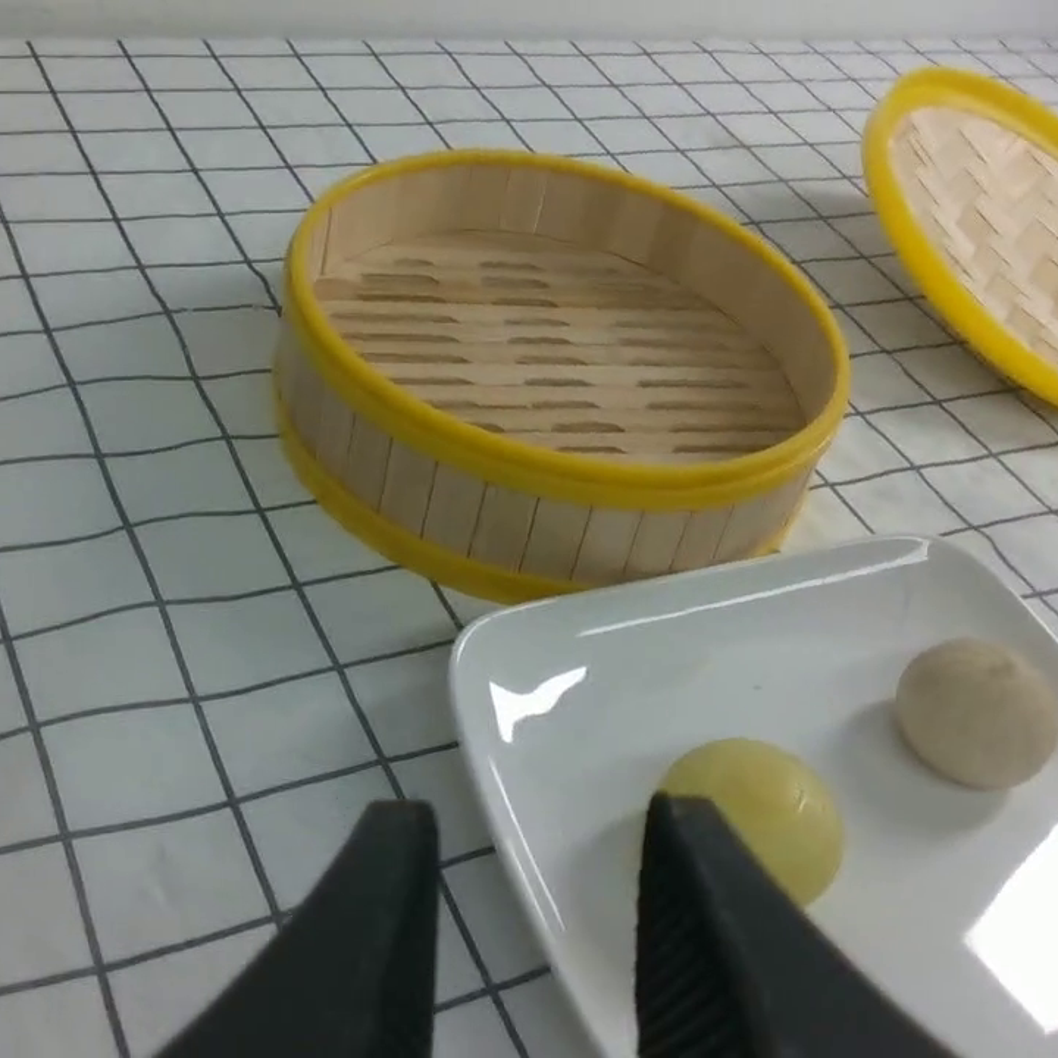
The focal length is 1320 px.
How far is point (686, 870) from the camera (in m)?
0.099
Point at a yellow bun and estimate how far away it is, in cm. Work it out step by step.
Pixel: (751, 776)
Edges: (698, 747), (839, 865)
Apparent span = √((839 − 698)² + (865 − 747)²) = 184 px
True span ≈ 5.2 cm
Depth = focal length × true span / apparent span = 1320 × 5.2 / 184 = 37.3 cm
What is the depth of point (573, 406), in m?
0.537
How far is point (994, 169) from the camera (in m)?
0.746
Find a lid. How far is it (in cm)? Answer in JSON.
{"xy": [1051, 266], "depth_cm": 74.0}
